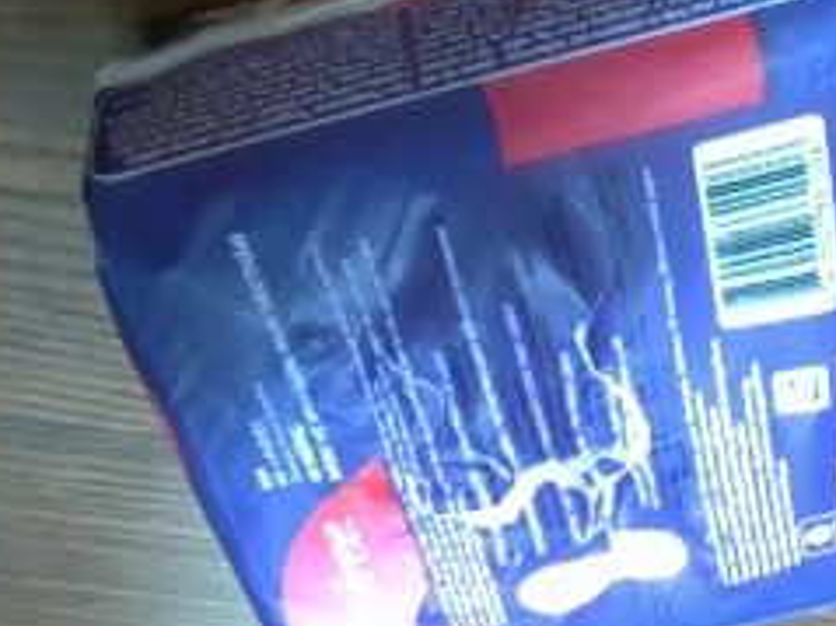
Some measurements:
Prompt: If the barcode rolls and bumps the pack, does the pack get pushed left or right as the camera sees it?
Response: left

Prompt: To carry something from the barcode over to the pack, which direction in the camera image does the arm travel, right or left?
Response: left

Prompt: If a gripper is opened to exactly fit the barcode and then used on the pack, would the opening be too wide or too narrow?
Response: too narrow

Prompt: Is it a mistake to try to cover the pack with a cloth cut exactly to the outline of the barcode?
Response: yes

